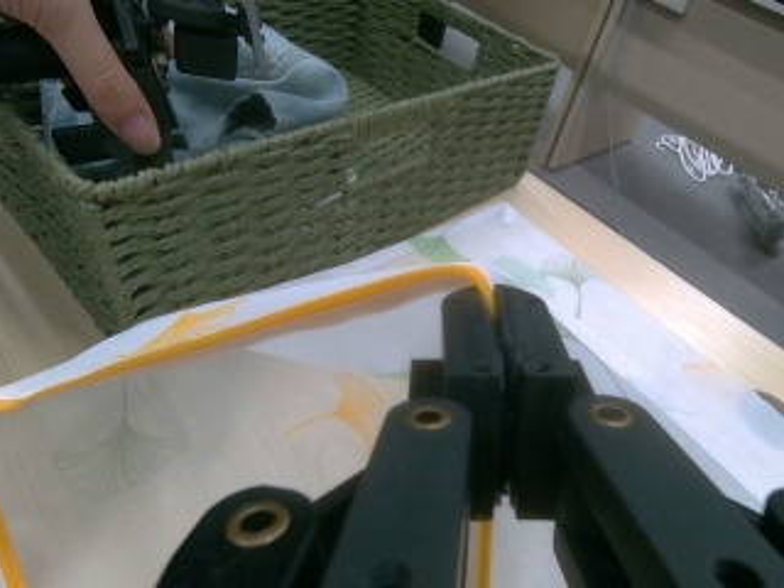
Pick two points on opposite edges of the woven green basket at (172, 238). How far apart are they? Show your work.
True span ≈ 40.7 cm
Edges: (16, 214), (555, 61)
Apparent span = √((555 − 16)² + (214 − 61)²) = 560 px
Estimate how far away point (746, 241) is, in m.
1.851
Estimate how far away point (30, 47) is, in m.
0.251
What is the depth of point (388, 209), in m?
0.381
